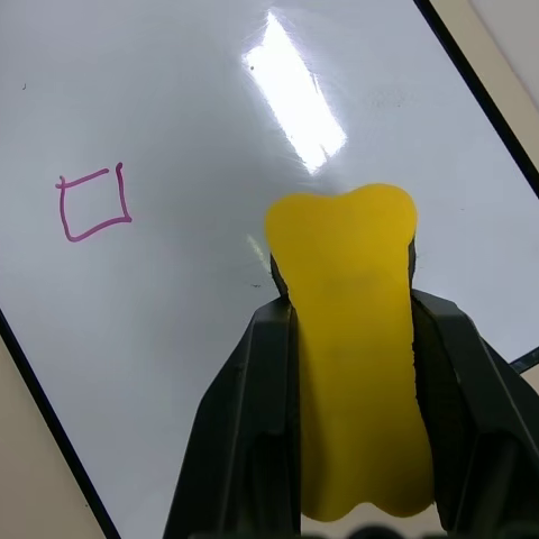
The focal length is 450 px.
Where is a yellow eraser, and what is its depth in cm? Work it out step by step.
Location: (339, 247)
Opposite edges: (338, 197), (376, 505)
Apparent size = sqrt((376 - 338)^2 + (505 - 197)^2) = 310 px
Actual size: about 5.7 cm
Depth = focal length * actual size / apparent size = 450 * 5.7 / 310 = 8.3 cm
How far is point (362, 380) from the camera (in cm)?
7.9
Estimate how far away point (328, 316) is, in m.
0.08
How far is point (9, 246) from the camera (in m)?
0.16
